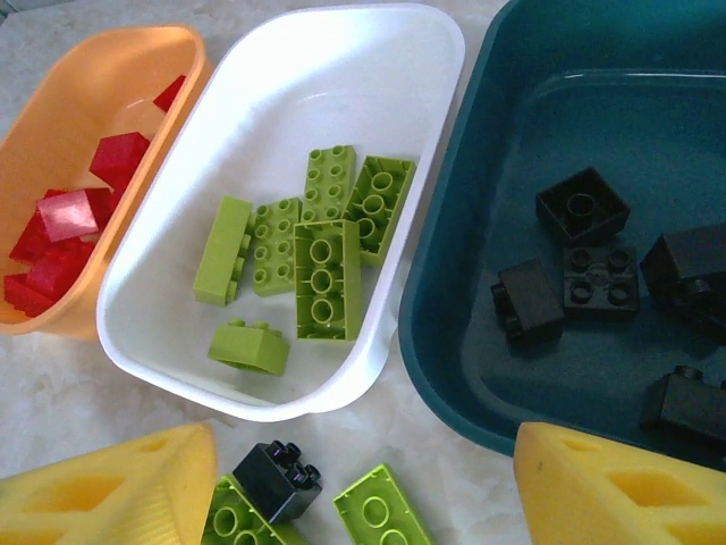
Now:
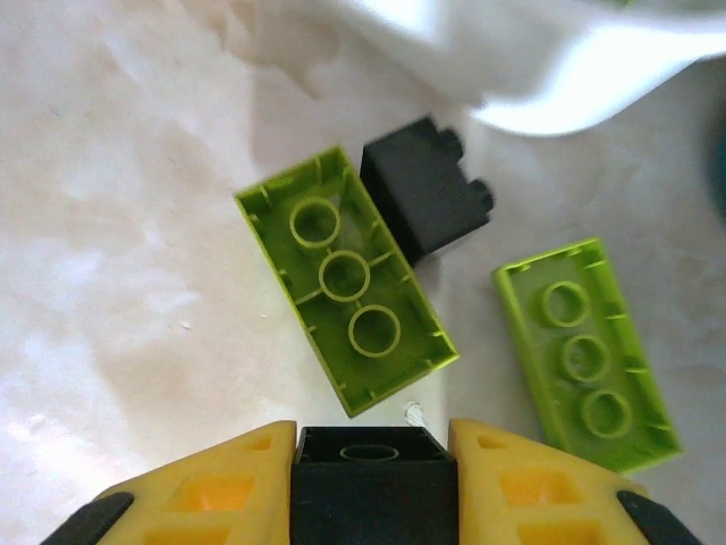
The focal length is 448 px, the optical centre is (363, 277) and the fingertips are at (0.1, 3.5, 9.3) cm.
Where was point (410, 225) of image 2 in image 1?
[268, 508]
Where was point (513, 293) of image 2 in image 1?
[341, 515]
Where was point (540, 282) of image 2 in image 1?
[359, 500]
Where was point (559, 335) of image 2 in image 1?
[378, 533]
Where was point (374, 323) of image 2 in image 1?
out of view
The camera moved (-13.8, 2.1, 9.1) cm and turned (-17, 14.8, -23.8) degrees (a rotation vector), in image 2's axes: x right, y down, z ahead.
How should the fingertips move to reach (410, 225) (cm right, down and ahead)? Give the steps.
Match in image 1: (268, 508)
Lens distortion: small
Corrected for the turn = (268, 508) rotated by (17, -14.8, 23.8) degrees = (91, 296)
Shift in x = 91 - 410 = -319 px
Pixels from centre = 91 - 363 = -272 px
Depth = (focal length · move right - pixels from centre · move ahead) / shift = (448 · (-13.8) - (-272) · 9.1) / (-319) = (-6182.4 - (-2475.2)) / (-319) = -3707.2 / (-319) = 11.6 cm
Right of the camera = (x - centre x) · depth / focal length = (410 - 363) · 11.6 / 448 = 1.2 cm
Down from the camera = (y - centre y) · depth / focal length = (225 - 277) · 11.6 / 448 = -1.3 cm
Offset = (right, down, depth) - fingertips = (1.2, -1.3, 11.6) - (0.1, 3.5, 9.3) = (1.1, -4.8, 2.3) cm
Between the fingers? no
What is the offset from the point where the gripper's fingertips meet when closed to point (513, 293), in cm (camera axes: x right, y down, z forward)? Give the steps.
Match in image 1: (341, 515)
Lens distortion: small
Corrected for the turn = (341, 515) rotated by (17, -14.8, 23.8) degrees = (165, 326)
Shift in x = 165 - 513 = -348 px
Pixels from centre = 165 - 363 = -198 px
Depth = (focal length · move right - pixels from centre · move ahead) / shift = (448 · (-13.8) - (-198) · 9.1) / (-348) = (-6182.4 - (-1801.8)) / (-348) = -4380.6 / (-348) = 12.6 cm
Right of the camera = (x - centre x) · depth / focal length = (513 - 363) · 12.6 / 448 = 4.2 cm
Down from the camera = (y - centre y) · depth / focal length = (293 - 277) · 12.6 / 448 = 0.5 cm
Offset = (right, down, depth) - fingertips = (4.2, 0.5, 12.6) - (0.1, 3.5, 9.3) = (4.1, -3.0, 3.3) cm
Between the fingers? no
